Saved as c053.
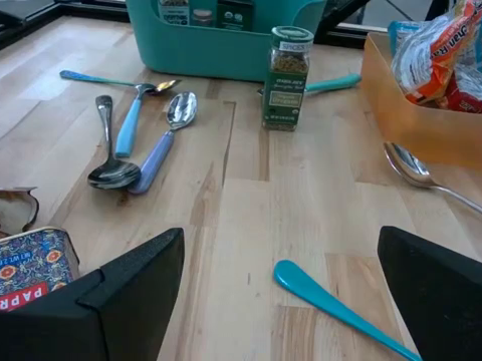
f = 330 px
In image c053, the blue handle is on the left.
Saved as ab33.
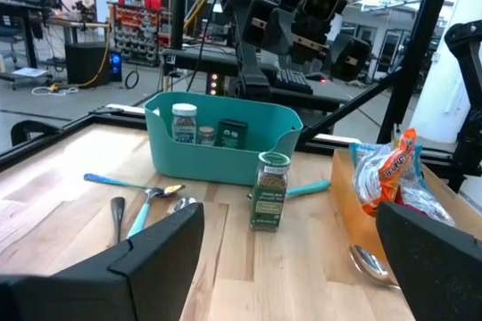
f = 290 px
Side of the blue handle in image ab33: right.
